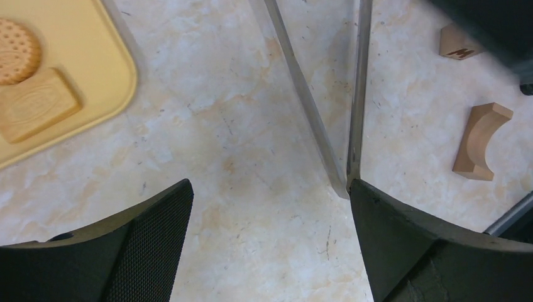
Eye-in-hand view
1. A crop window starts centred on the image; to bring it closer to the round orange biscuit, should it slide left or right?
left
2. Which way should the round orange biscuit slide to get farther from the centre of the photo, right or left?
left
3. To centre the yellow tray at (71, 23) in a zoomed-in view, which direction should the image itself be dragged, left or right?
right
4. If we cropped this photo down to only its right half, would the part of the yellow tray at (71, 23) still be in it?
no
